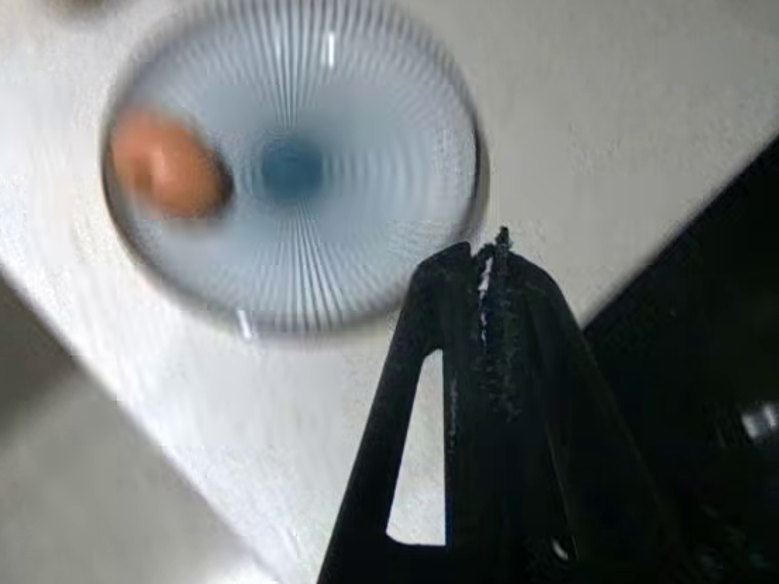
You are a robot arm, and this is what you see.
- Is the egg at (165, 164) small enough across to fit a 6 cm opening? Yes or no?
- Yes.
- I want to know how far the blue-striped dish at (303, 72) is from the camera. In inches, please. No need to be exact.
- 18 in.
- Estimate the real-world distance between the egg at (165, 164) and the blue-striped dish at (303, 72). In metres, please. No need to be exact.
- 0.10 m.
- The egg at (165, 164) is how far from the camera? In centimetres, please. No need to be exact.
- 41 cm.
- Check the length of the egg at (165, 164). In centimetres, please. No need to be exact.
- 6 cm.
